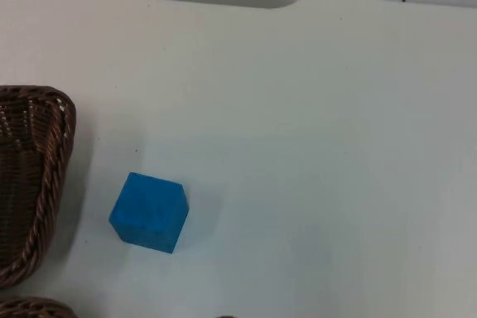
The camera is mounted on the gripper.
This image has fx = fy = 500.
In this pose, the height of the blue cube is 4.9 centimeters.
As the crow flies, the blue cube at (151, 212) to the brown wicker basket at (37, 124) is 15.0 centimeters.
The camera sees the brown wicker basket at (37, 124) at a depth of 47.5 centimeters.
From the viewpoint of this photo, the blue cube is 42.7 centimeters away.
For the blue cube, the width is 6.3 centimeters.
